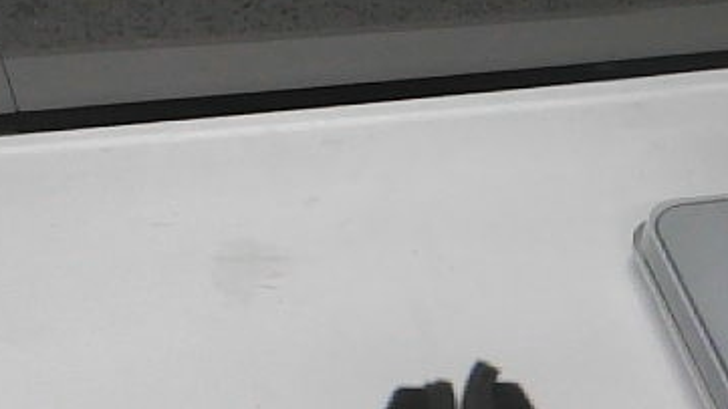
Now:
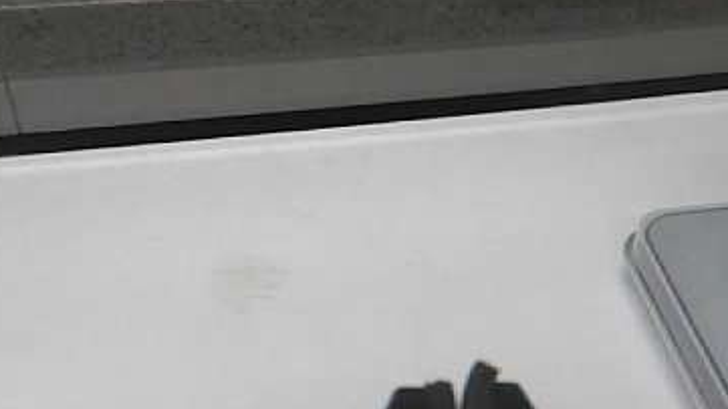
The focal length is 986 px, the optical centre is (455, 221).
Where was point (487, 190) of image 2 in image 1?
[493, 173]
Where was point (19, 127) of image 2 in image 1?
[16, 106]
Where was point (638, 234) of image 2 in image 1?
[647, 225]
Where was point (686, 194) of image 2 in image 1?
[696, 178]
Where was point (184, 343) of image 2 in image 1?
[186, 334]
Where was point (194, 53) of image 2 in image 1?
[194, 31]
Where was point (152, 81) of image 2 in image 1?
[151, 59]
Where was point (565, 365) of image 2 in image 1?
[572, 360]
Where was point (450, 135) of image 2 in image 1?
[456, 115]
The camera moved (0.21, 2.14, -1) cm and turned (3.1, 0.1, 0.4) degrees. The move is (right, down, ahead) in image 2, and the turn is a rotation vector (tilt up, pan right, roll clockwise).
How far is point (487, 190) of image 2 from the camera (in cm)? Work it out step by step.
Same point in image 1: (493, 173)
Lens distortion: small
Corrected for the turn = (493, 173) rotated by (-3.1, -0.1, -0.4) degrees = (491, 226)
Shift in y = 226 - 190 = 36 px
Pixels from centre = 226 - 221 = 5 px
Depth = (focal length * move down - pixels from centre * move ahead) / shift = (986 * 2.14 - 5 * (-1)) / 36 = (2110.04 - (-5)) / 36 = 2115.04 / 36 = 58.8 cm
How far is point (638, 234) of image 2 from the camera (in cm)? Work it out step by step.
Same point in image 1: (647, 225)
Lens distortion: small
Corrected for the turn = (647, 225) rotated by (-3.1, -0.1, -0.4) degrees = (646, 277)
Shift in y = 277 - 234 = 43 px
Pixels from centre = 277 - 221 = 56 px
Depth = (focal length * move down - pixels from centre * move ahead) / shift = (986 * 2.14 - 56 * (-1)) / 43 = (2110.04 - (-56)) / 43 = 2166.04 / 43 = 50.4 cm
